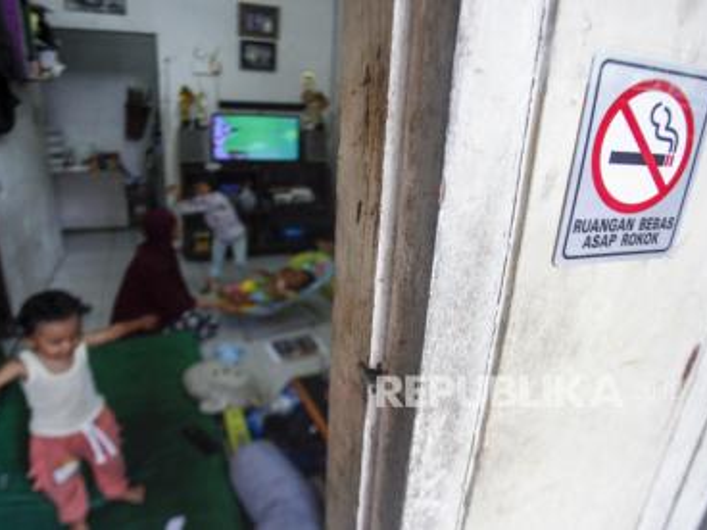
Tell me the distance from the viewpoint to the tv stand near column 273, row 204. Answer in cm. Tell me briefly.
The tv stand near column 273, row 204 sits about 423.4 cm away.
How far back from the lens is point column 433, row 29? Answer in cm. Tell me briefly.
The camera is 92.1 cm from point column 433, row 29.
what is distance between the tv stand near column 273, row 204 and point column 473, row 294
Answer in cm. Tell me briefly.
Best guess: 334.7 cm.
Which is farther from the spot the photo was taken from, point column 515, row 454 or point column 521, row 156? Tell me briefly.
The more distant is point column 515, row 454.
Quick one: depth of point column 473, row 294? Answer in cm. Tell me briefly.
That's 98.3 cm.
